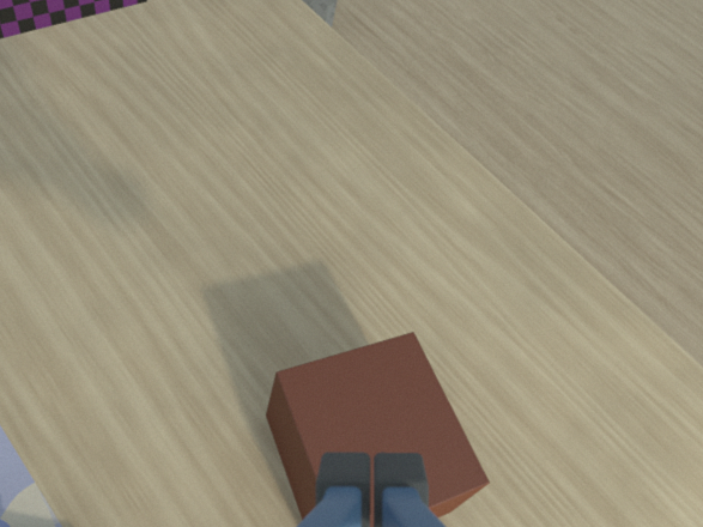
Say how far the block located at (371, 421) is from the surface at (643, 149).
~199.4cm.

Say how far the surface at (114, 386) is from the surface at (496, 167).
~162.2cm.

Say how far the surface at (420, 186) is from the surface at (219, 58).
~13.8cm.

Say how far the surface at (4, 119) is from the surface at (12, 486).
~17.8cm.

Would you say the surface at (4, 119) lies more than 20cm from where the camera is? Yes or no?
Yes.

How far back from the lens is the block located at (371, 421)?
~20.7cm.

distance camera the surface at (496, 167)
~174.8cm.

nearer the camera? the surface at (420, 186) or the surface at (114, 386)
The surface at (114, 386).

